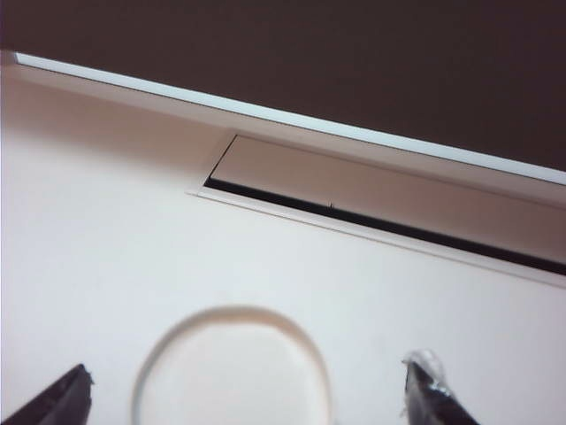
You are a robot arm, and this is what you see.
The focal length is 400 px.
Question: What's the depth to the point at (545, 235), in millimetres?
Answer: Roughly 379mm.

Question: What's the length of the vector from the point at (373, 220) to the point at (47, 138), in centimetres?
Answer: Roughly 33.6cm.

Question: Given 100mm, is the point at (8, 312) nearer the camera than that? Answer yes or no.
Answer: No.

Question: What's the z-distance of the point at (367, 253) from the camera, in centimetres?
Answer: Roughly 34.2cm.

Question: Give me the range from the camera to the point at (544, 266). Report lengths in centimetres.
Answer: Roughly 34.9cm.

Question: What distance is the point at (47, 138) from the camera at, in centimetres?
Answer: Roughly 41.1cm.

